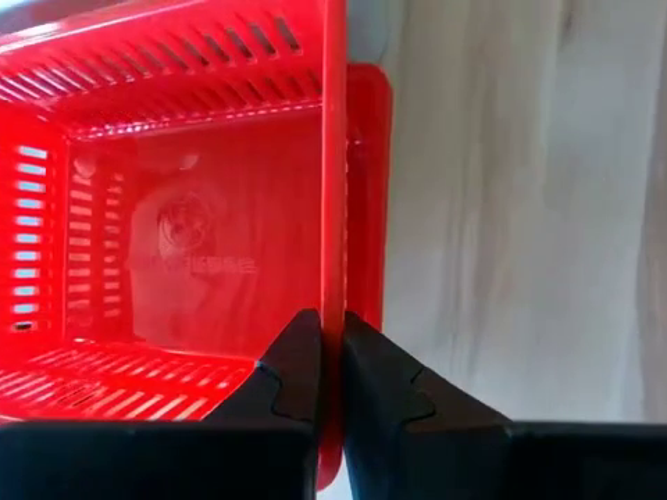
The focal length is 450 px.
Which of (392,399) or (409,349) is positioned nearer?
(392,399)

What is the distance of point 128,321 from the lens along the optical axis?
205 mm

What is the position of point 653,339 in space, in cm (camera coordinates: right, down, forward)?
(14.8, 4.2, 22.0)

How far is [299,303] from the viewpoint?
182mm

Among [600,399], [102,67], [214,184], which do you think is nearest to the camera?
[102,67]

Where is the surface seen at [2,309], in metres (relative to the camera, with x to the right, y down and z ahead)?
(-0.147, 0.026, 0.185)

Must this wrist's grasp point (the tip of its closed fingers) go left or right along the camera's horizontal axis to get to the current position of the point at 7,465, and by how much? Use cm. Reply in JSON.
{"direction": "left", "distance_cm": 2.5}

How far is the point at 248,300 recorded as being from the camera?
18.9cm

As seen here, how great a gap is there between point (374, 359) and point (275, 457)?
0.150ft

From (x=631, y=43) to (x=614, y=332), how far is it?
137mm

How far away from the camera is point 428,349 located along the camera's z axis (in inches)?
9.78

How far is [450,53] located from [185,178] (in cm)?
15.7

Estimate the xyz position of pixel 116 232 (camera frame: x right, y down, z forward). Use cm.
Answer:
(-10.5, -0.8, 20.8)

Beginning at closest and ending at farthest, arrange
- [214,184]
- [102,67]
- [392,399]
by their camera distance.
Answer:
1. [392,399]
2. [102,67]
3. [214,184]

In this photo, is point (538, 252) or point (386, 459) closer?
point (386, 459)

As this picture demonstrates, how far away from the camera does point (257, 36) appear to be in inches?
5.62

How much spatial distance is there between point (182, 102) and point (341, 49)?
0.104 meters

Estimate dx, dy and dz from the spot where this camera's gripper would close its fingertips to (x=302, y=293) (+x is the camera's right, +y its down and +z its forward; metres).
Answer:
(-0.013, -0.002, 0.072)

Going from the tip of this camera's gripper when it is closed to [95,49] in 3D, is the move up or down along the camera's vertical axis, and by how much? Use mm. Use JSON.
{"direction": "up", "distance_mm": 90}

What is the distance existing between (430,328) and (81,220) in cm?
18.9

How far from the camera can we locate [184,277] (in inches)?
7.83

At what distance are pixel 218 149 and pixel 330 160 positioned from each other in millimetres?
109

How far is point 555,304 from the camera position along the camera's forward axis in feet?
0.760

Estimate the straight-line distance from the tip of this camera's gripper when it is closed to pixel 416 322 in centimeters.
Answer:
14.9

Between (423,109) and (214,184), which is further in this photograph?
(423,109)

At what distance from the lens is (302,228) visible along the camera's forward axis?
0.183 meters

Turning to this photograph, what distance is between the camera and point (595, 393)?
0.227 meters
